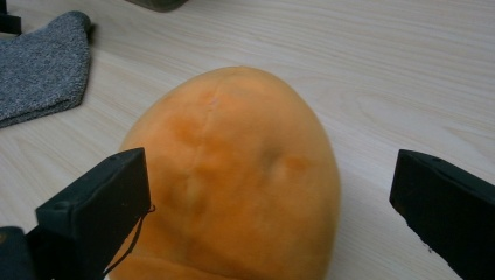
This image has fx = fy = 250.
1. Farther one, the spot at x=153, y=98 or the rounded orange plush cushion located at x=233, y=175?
spot at x=153, y=98
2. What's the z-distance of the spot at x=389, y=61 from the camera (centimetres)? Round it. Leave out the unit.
24
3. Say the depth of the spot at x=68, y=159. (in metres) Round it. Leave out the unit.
0.24
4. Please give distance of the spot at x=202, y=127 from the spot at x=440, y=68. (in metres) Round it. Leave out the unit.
0.23
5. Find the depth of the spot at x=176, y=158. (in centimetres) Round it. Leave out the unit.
9
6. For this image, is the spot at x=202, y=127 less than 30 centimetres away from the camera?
Yes
